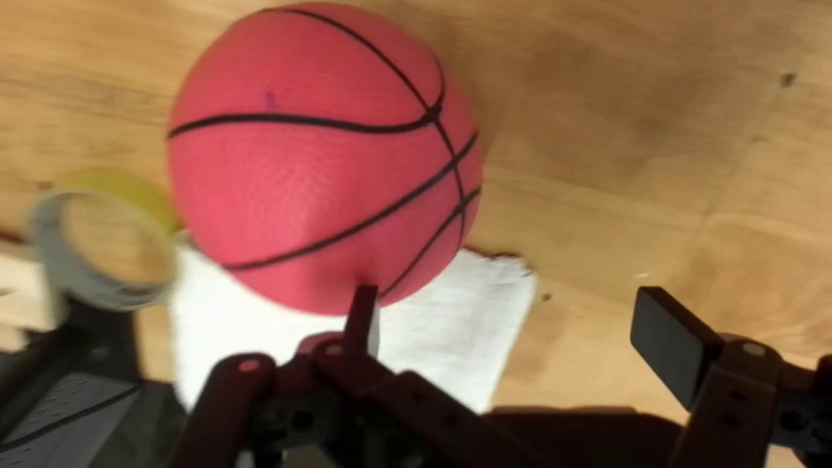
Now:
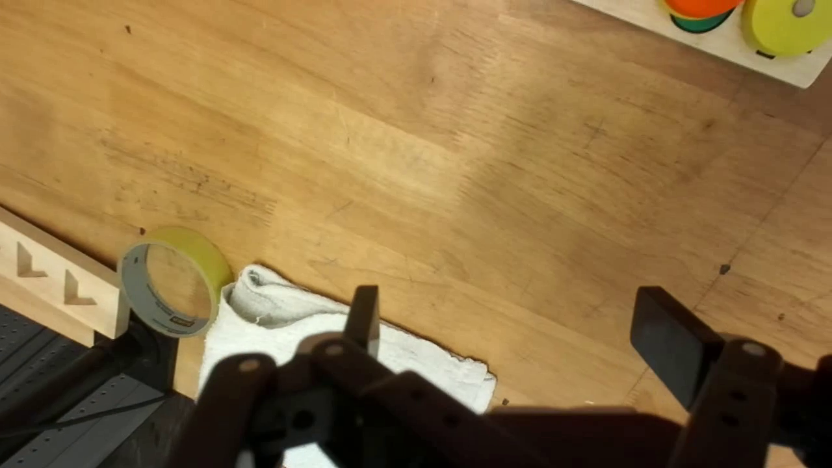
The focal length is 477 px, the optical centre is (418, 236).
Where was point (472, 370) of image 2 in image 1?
[507, 267]
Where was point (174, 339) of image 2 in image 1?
[129, 313]
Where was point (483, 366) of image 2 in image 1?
[519, 261]
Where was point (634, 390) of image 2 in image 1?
[690, 248]
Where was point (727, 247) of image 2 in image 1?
[790, 51]
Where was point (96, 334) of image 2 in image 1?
[27, 330]
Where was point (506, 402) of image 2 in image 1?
[547, 297]
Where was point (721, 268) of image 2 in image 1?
[784, 79]
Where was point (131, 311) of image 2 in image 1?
[66, 290]
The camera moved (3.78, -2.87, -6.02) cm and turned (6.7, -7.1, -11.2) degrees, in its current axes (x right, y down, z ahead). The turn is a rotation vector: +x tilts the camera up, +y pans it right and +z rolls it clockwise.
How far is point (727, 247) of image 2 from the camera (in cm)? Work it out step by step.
Match in image 1: (790, 51)
Lens distortion: small
Corrected for the turn = (790, 51) rotated by (-6.7, 7.1, 11.2) degrees = (909, 182)
Disparity in x = 909 - 727 = 182 px
Pixels from centre = 909 - 418 = 491 px
Depth = (focal length * move right - pixels from centre * move ahead) / disparity = (477 * 3.78 - 491 * (-6.02)) / 182 = (1803.06 - (-2955.82)) / 182 = 4758.88 / 182 = 26.1 cm
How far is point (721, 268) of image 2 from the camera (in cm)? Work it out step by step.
Match in image 1: (784, 79)
Lens distortion: small
Corrected for the turn = (784, 79) rotated by (-6.7, 7.1, 11.2) degrees = (899, 210)
Disparity in x = 899 - 721 = 178 px
Pixels from centre = 899 - 418 = 481 px
Depth = (focal length * move right - pixels from centre * move ahead) / disparity = (477 * 3.78 - 481 * (-6.02)) / 178 = (1803.06 - (-2895.62)) / 178 = 4698.68 / 178 = 26.4 cm
